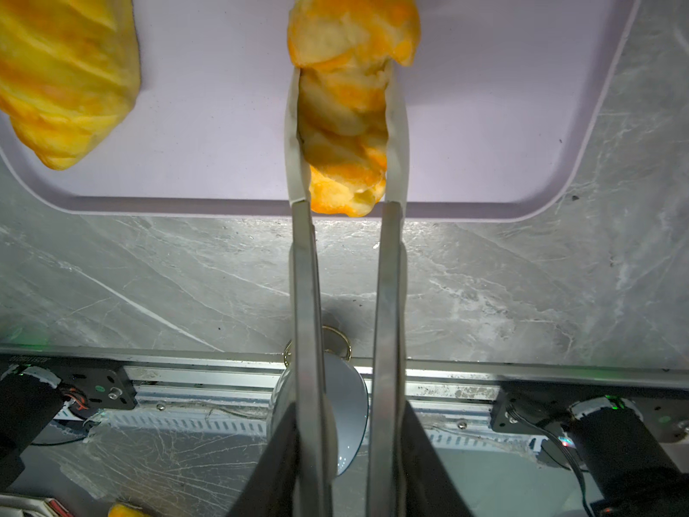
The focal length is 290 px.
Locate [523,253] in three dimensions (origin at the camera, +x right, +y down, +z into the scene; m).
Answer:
(0.139, -0.004, 0.225)

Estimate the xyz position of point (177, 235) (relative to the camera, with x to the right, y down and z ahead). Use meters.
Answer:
(-0.136, -0.018, 0.238)

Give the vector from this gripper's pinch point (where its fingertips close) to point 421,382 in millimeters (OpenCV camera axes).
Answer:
(81, 74, 212)

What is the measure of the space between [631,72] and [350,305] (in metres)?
0.234

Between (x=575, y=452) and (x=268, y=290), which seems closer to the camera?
(x=268, y=290)

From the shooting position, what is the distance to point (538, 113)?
0.172 metres

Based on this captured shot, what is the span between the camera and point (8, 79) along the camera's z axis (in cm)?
13.8

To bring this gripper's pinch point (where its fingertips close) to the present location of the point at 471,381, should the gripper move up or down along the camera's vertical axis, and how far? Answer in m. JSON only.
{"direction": "down", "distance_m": 0.071}

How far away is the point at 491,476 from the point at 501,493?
1.94 inches

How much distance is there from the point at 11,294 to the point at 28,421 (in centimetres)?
12.2

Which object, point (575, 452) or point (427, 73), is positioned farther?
point (575, 452)

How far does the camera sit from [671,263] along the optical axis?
8.66 inches

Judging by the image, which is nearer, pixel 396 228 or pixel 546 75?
pixel 396 228

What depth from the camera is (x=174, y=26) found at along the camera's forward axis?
6.41 inches

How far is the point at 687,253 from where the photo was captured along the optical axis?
0.706 feet

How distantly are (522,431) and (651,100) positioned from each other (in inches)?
11.83

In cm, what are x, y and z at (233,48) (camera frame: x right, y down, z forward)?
(-6.5, -11.5, 16.6)

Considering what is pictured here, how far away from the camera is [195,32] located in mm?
164

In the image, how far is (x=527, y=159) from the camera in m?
0.187

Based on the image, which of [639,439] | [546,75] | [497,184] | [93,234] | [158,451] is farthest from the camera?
[158,451]

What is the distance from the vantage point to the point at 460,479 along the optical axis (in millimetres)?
393

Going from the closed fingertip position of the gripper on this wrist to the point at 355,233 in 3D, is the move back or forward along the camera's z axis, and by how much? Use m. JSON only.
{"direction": "forward", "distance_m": 0.130}

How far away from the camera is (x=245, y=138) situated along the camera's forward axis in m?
0.192

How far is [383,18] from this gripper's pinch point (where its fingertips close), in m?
0.140

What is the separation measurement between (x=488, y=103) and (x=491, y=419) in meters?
0.294

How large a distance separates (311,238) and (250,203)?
0.141m

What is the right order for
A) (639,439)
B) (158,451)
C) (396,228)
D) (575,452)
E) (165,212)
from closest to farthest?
(396,228) < (165,212) < (639,439) < (575,452) < (158,451)
